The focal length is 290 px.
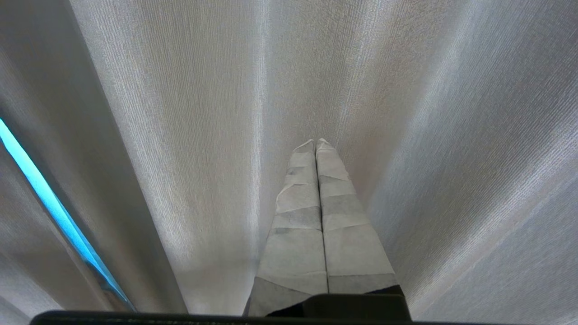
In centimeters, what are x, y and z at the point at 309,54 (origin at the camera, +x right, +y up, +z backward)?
(1.9, 10.5, -28.0)

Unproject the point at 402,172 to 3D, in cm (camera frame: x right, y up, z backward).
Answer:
(14.2, -1.0, -36.7)

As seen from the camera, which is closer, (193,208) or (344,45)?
(344,45)

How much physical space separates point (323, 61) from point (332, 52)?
0.012m

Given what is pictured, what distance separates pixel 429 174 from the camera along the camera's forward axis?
0.357 metres

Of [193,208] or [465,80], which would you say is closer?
[465,80]

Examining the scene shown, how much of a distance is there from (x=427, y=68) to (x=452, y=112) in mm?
53

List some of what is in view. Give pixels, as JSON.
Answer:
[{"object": "narrow bright blue slit", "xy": [50, 203]}, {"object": "curtains", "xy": [189, 113]}]

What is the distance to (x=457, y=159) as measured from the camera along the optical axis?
13.17 inches

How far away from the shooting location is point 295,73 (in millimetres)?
294

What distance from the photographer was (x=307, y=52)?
27.7 cm

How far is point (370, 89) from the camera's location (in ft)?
1.009

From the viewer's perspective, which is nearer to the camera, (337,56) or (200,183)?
(337,56)

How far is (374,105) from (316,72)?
7.6 centimetres

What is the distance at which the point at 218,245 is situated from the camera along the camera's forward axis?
48.8 centimetres

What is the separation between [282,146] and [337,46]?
136 mm

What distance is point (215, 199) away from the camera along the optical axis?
41.4 cm

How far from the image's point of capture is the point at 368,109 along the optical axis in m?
0.324
